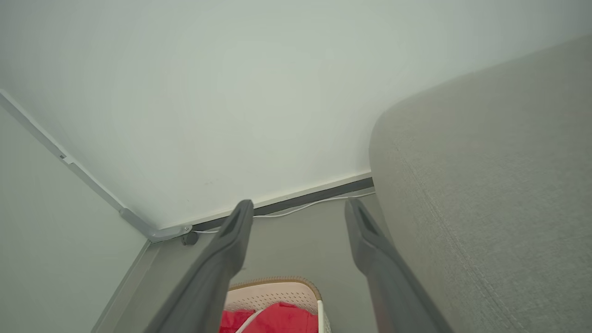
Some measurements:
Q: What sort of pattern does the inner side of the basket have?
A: Rows of small holes
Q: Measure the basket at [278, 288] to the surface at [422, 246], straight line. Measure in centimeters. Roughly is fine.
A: About 34 cm
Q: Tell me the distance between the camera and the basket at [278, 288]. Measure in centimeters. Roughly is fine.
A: About 52 cm
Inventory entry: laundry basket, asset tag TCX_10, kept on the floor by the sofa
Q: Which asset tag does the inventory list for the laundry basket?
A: TCX_10
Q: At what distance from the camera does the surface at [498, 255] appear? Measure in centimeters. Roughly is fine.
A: About 20 cm
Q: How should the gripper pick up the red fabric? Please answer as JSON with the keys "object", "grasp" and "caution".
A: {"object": "red fabric", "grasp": "pinch a loose fold from above and lift slowly", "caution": "avoid catching the rim of its container"}
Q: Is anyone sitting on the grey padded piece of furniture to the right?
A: No, nobody can be seen sitting on it.
